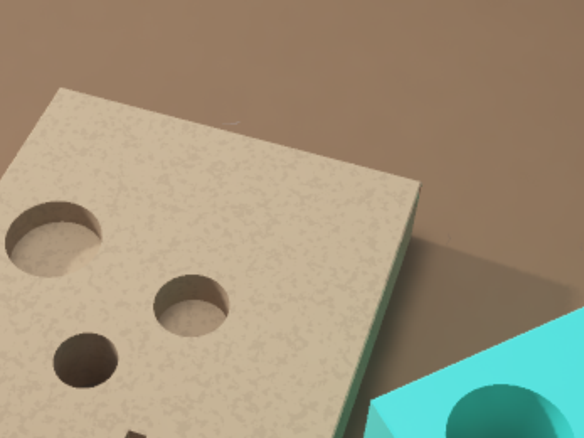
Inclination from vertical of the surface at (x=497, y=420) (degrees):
0
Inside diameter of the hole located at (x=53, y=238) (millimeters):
26
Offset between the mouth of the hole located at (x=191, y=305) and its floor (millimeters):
11
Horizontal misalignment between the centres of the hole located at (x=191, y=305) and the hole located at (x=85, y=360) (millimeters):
30
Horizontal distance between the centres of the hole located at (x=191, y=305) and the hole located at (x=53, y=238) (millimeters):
42
